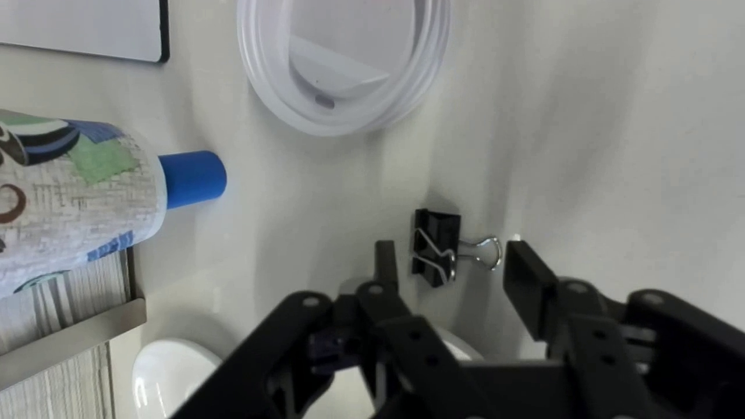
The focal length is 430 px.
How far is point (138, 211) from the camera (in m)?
0.191
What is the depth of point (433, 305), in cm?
21.2
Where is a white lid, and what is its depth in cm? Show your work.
Position in the image: (342, 56)
Endpoints: (245, 67), (438, 67)
Size in pixels = 438 - 245 = 193 px
Real size ≈ 9.0 cm
Depth = focal length * real size / size in pixels = 430 * 9.0 / 193 = 20.1 cm
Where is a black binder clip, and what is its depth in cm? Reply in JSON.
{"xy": [438, 240], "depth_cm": 19.2}
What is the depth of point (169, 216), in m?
0.283
